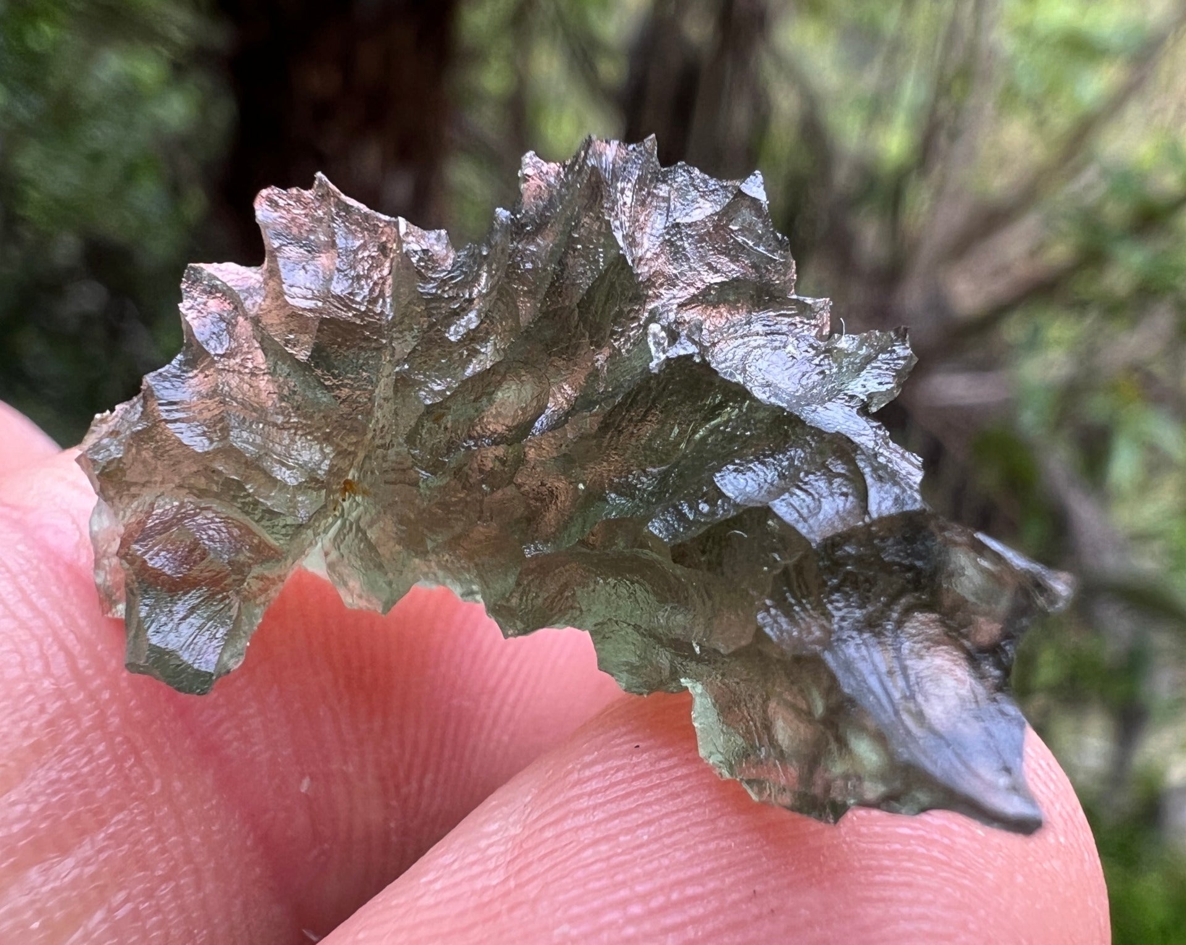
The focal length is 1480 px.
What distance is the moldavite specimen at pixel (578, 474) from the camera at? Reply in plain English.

It's about 4.0 cm away.

